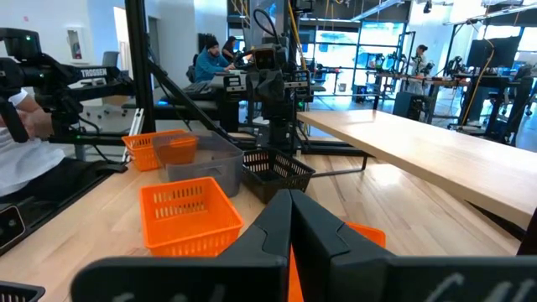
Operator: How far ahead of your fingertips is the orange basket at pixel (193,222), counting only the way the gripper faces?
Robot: Roughly 0.258 m
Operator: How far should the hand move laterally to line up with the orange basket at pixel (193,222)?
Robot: 0.126 m left
